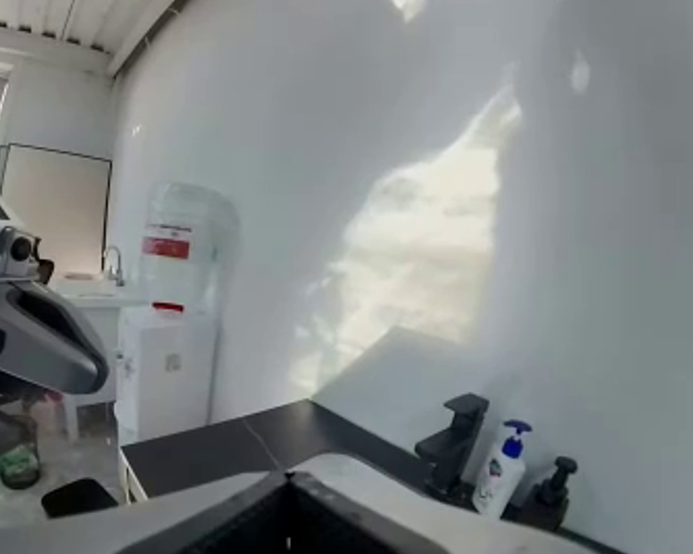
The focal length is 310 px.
Question: Can you tell how much farther the camera is from the surface at (229, 266) than from the surface at (546, 111)? [inches] Leave out the unit.
Answer: 21.2

Question: Which of the two, the surface at (44, 447) or the surface at (345, 239), is further from the camera?
Answer: surface at (44, 447)

Question: closer one? the surface at (461, 79) / the surface at (193, 376)
Answer: surface at (461, 79)

Question: the depth at the surface at (243, 351)? [inches] Leave out the unit.
Answer: 38.5

